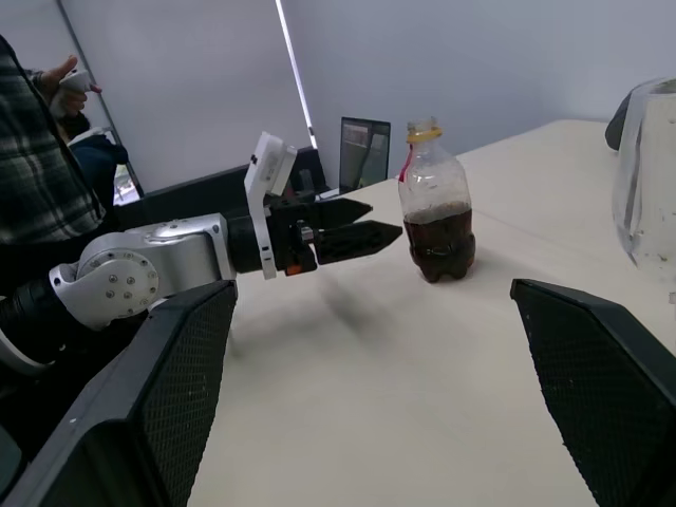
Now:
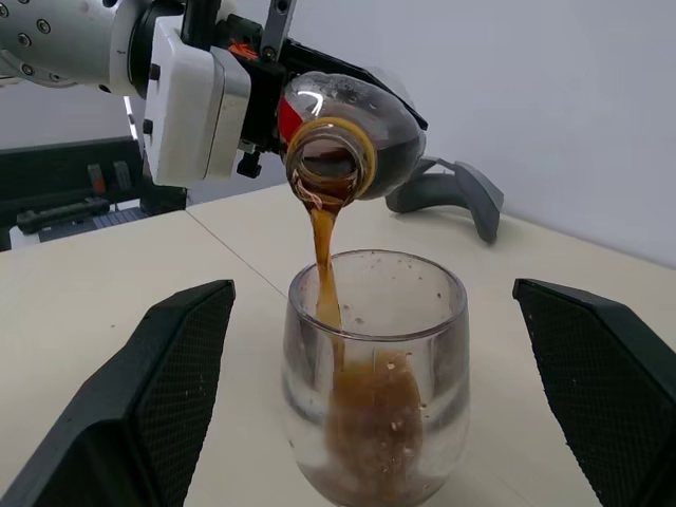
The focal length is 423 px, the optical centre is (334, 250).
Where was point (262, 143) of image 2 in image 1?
moved
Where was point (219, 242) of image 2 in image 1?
hidden
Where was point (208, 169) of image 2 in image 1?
moved
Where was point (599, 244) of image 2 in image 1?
out of view
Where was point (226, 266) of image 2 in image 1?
hidden
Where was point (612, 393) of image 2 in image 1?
on the gripper
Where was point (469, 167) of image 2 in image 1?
out of view
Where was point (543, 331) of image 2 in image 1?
on the gripper
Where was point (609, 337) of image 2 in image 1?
on the gripper
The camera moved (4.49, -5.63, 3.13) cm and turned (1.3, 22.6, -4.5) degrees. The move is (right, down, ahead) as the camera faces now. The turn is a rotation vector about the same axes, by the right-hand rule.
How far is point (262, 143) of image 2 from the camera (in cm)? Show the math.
Match in image 1: it moved, so can't triangulate
Estimated depth ≈ 19.3 cm
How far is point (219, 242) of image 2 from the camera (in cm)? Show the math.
Match in image 1: hidden, so can't triangulate
Estimated depth ≈ 60.9 cm
